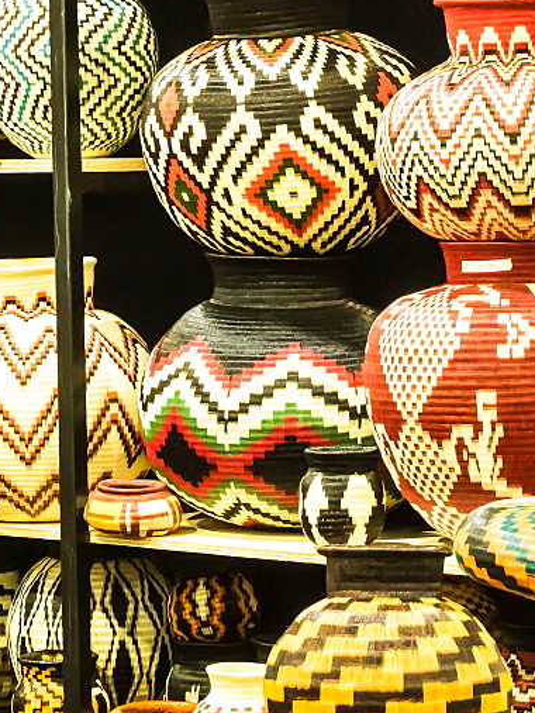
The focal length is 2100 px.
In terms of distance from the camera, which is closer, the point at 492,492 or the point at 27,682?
the point at 492,492

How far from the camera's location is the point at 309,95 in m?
2.81

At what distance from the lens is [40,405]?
3.13 metres

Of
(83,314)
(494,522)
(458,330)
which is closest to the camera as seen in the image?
(494,522)

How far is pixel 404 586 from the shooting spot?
157 cm

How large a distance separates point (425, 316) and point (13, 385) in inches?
31.4

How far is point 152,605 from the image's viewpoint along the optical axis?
10.7 feet

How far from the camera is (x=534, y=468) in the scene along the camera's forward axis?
2.57 meters

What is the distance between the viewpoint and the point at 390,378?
261 centimetres

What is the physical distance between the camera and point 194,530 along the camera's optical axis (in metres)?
3.03

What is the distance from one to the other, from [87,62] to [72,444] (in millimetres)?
567

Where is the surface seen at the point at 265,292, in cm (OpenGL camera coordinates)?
(0, 9, -295)

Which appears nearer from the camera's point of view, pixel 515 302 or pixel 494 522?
pixel 494 522

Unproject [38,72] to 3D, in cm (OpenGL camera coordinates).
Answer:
(-34, 42, -313)

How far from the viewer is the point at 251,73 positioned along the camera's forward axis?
2.82m

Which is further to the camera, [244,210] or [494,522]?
[244,210]

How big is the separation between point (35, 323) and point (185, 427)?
388 mm

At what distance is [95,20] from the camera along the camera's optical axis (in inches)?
123

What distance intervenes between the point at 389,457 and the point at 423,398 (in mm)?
134

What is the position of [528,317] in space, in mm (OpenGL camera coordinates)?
(317, 47, -2559)

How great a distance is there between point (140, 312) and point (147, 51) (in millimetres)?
512

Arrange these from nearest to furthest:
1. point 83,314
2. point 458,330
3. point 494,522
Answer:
1. point 494,522
2. point 458,330
3. point 83,314

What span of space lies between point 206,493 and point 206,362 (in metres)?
0.19
